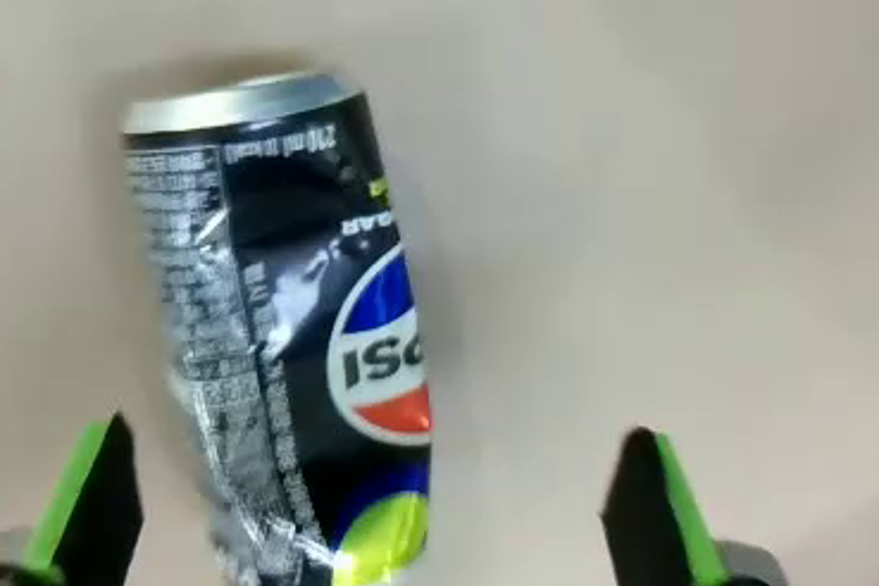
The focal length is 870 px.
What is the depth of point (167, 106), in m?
0.16
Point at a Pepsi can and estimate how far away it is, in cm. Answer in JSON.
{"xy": [279, 334], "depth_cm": 16.9}
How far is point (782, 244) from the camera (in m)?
0.23
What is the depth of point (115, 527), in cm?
12.6
